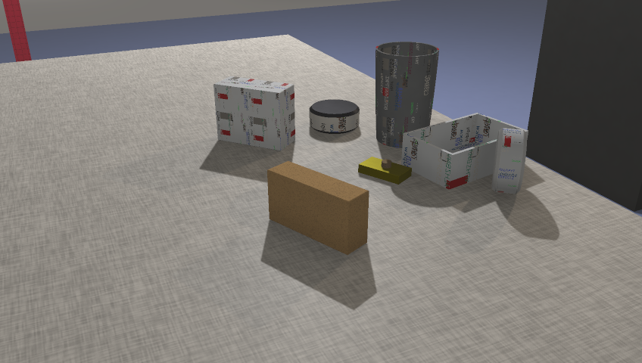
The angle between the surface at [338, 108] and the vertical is 90 deg.
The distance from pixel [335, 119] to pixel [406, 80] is 148 mm.
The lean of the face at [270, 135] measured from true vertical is 0 deg.
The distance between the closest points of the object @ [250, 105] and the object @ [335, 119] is 50 mm.
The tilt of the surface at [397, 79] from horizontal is 88 deg.
